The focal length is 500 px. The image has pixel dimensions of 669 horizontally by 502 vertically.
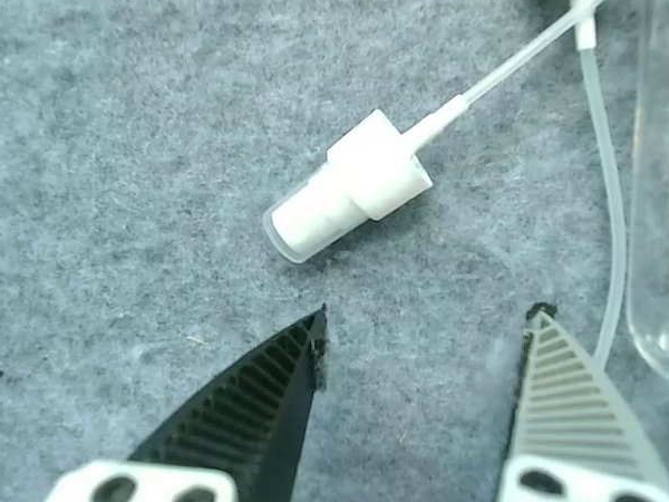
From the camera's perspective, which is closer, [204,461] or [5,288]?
[204,461]

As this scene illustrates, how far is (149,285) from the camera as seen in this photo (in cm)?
15.0

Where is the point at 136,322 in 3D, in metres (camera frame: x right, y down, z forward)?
(-0.059, 0.022, 0.152)

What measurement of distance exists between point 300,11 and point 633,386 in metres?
0.134

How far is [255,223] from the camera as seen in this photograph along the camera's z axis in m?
0.143

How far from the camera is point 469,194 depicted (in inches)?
5.26

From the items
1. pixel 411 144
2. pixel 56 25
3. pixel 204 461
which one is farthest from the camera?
pixel 56 25

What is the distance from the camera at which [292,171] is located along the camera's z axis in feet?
0.457

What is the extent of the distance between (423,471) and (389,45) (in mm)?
118

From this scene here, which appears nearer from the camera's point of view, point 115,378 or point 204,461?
point 204,461

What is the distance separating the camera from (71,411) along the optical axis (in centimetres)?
15.9

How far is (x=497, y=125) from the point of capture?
131mm

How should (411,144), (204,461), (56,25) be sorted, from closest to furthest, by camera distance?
(204,461)
(411,144)
(56,25)

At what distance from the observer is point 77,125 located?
0.482 feet

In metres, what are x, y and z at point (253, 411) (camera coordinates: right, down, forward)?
(-0.015, 0.030, 0.096)

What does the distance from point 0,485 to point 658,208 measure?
8.49 inches

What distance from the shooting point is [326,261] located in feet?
0.464

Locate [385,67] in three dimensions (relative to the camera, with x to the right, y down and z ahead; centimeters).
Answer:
(1.3, -4.8, 13.3)

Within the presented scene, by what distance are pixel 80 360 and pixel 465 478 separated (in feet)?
0.394

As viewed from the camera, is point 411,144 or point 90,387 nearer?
point 411,144

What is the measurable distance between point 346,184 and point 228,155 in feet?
0.131

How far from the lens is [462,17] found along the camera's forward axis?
0.422 ft

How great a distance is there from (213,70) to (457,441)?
0.406 ft
